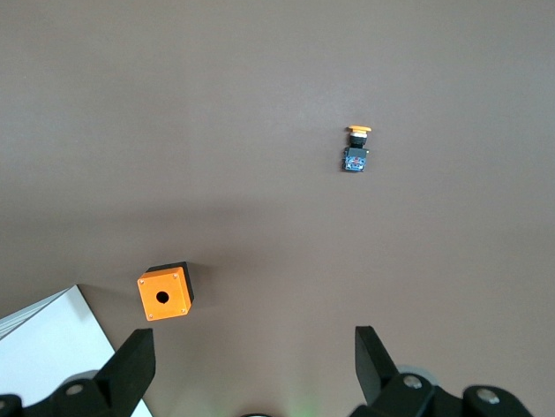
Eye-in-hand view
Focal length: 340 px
Prompt: What distance separates point (204, 229) from the camera? Use a full sentence.
Response: In camera coordinates, point (204, 229) has a depth of 627 millimeters.

Prompt: So how far is point (184, 402) from point (33, 185)? Use a full sentence.
Response: Measured in 3D, the distance from point (184, 402) to point (33, 185) is 506 millimeters.

Prompt: What distance separates point (202, 309) from the camera? Use a full sentence.
Response: Seen from the camera, point (202, 309) lies at a depth of 653 millimeters.

Prompt: How far is point (204, 229) away from point (349, 380)? Use a full sentence.
Response: A straight line from point (204, 229) to point (349, 380) would be 423 millimeters long.

Prompt: What's the depth to point (349, 380)? Use a full sentence.
Response: Point (349, 380) lies at roughly 688 millimeters from the camera.

